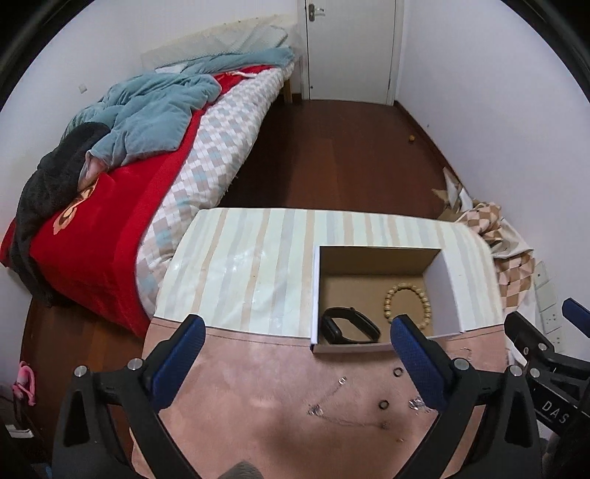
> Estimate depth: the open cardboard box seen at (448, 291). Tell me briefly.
Looks like 237mm.
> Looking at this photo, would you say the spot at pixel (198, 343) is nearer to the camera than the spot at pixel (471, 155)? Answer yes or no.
yes
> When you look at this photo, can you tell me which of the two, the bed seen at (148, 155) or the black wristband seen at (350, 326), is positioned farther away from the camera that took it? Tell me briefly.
The bed, I'd say.
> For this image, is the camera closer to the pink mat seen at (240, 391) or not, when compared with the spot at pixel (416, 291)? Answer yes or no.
yes
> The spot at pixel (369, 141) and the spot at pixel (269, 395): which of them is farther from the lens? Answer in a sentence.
The spot at pixel (369, 141) is the farther one.
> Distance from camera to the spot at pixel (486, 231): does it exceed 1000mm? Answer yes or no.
no
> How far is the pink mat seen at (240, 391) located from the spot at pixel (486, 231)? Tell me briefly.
Around 813mm, point to point.
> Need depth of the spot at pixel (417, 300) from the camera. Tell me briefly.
291mm or so.
